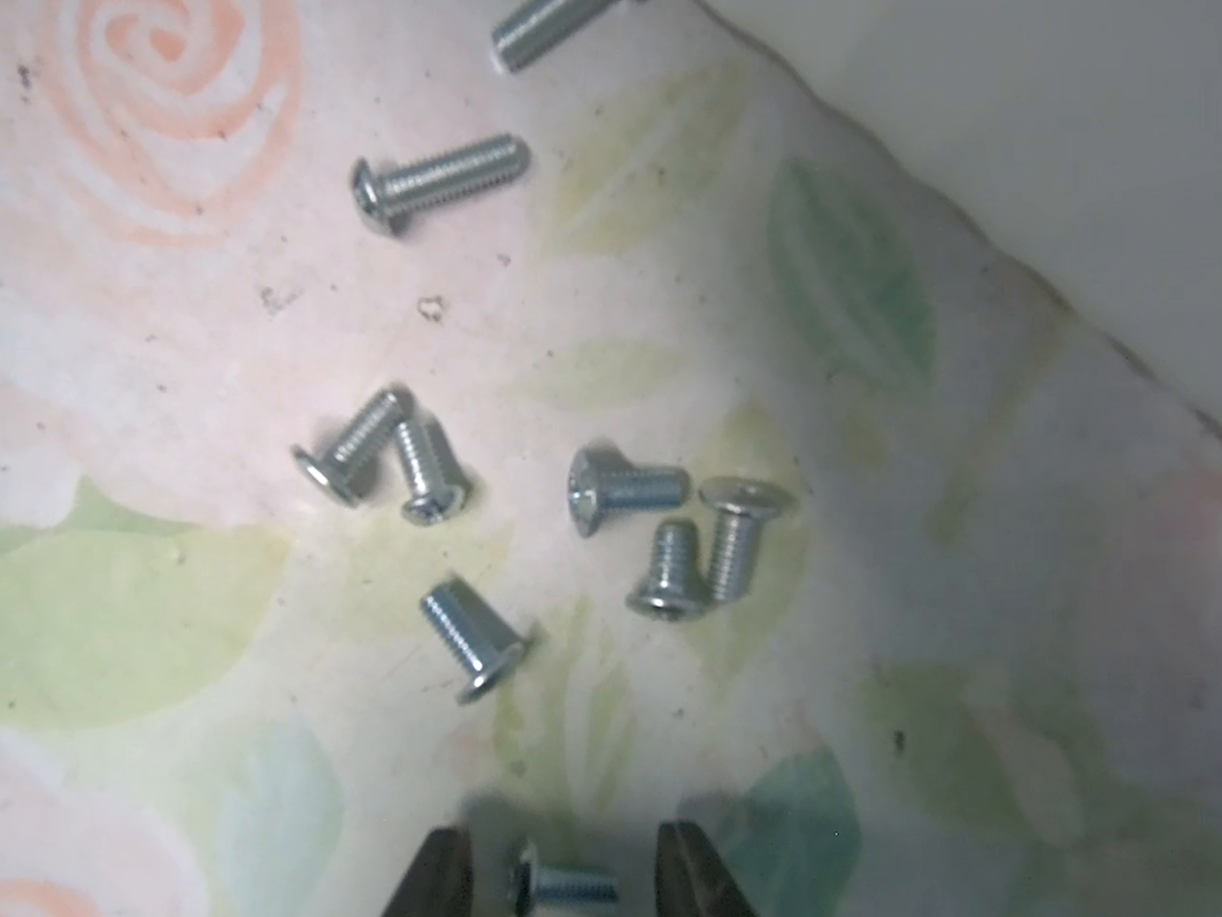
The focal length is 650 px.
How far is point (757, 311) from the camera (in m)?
0.097
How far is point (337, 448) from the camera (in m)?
0.094
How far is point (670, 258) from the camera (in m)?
0.097
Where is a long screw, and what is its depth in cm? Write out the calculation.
Pixel: (329, 471)
Endpoints: (318, 486), (372, 397)
Size in pixels = √((372 − 318)² + (486 − 397)²) = 104 px
True size ≈ 1.4 cm
Depth = focal length × true size / size in pixels = 650 × 1.4 / 104 = 8.7 cm
